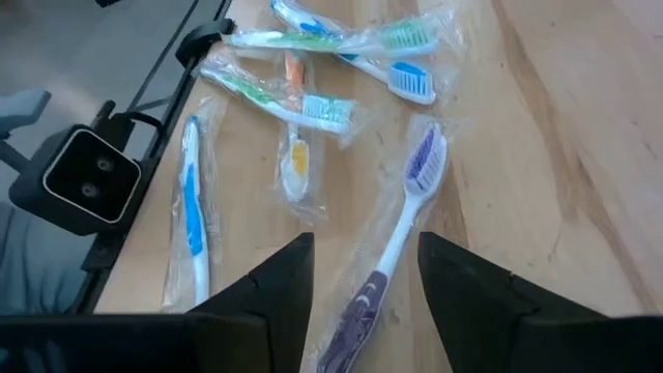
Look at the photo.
In the gripper's forward direction, the gap from the tips to the purple toothbrush at <403, 224> measures 3 cm.
